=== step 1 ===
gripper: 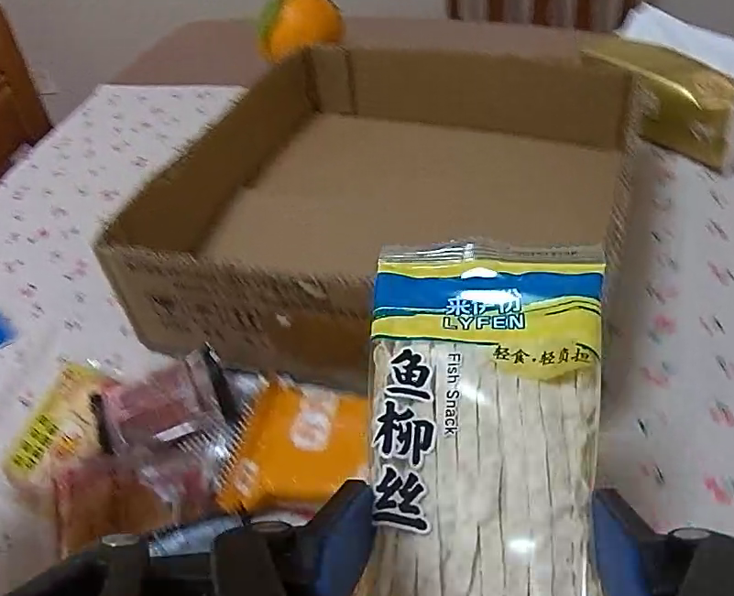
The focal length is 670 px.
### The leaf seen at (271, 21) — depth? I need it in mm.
588 millimeters.

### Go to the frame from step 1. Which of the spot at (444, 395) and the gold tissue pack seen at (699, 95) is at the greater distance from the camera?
The gold tissue pack seen at (699, 95).

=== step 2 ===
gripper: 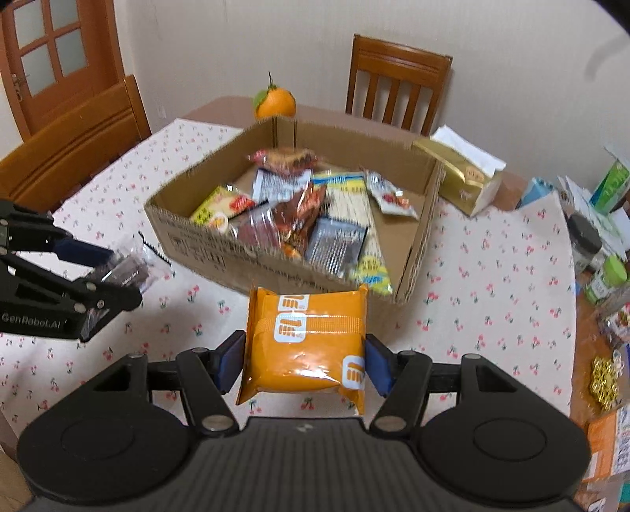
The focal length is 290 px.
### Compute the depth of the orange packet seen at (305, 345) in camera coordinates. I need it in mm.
122 millimeters.

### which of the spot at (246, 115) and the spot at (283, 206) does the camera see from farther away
The spot at (246, 115).

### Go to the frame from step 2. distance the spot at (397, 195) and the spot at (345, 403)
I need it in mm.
253 millimeters.

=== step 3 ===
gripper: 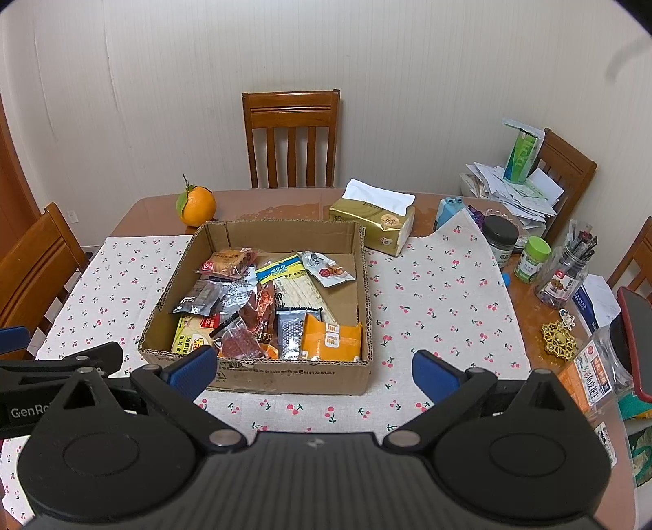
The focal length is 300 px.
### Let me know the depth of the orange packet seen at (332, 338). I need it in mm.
324 millimeters.

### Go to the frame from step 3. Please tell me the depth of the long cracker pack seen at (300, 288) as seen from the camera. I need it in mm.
413 millimeters.

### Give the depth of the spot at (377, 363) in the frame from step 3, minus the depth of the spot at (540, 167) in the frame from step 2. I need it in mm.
-544 millimeters.

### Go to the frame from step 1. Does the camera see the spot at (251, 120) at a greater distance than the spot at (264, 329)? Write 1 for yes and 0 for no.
1

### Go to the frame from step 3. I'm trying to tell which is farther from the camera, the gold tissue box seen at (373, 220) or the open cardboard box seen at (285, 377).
The gold tissue box.

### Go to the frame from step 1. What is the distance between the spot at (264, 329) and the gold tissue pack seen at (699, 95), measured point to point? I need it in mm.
333 millimeters.

